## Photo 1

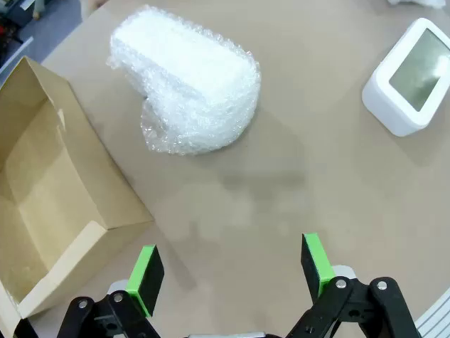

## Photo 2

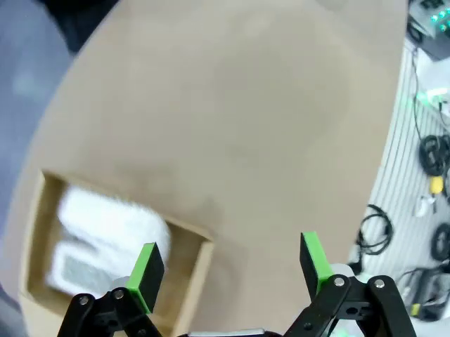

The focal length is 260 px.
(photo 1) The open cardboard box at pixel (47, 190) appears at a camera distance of twenty-nine centimetres.
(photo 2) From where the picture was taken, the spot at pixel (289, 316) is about forty-one centimetres away.
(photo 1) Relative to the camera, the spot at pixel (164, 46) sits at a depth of nineteen centimetres.
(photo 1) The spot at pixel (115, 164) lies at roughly twenty-seven centimetres from the camera.
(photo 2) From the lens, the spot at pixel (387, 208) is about sixty-one centimetres away.
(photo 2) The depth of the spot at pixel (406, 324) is six centimetres.
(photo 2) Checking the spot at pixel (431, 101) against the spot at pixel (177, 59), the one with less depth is the spot at pixel (177, 59).
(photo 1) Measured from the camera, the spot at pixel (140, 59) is nineteen centimetres away.
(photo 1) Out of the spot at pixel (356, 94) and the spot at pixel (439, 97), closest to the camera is the spot at pixel (439, 97).
